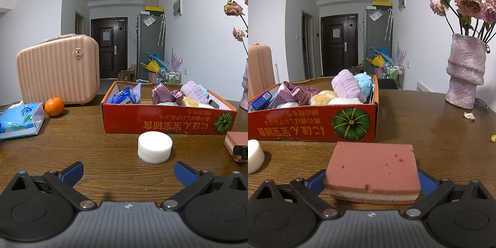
Q1. How far is the tissue pack at (19, 120) from where the picture was taken? Reply in plain English.
A1. I'd estimate 0.286 m.

Q2. From this vantage point, how far off is the white foam cylinder at (155, 149)? Reply in plain English.
A2. Estimated at 0.220 m.

Q3. how far away is the box at (168, 122) from the camera in this shot
Reply in plain English.
A3. 0.295 m or so.

Q4. Work out how far the pink suitcase at (57, 69) is from the camera's viewpoint. Reply in plain English.
A4. Maybe 0.400 m.

Q5. Let me know the depth of the point at (10, 98). Reply in plain English.
A5. About 2.570 m.

Q6. What depth does the camera see the point at (124, 60) at? Reply in plain English.
A6. 4.362 m from the camera.

Q7. Is the point at (172, 36) out past 1.5 m from the camera? Return a boolean.
A7. true

Q8. So how far away from us is the point at (139, 109) in this picture? Reply in plain English.
A8. Roughly 0.284 m.

